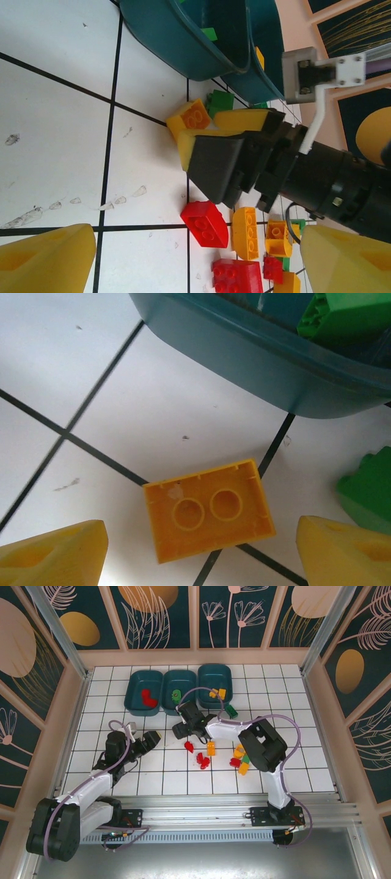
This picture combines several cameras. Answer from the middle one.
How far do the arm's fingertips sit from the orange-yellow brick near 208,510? About 1.0 centimetres.
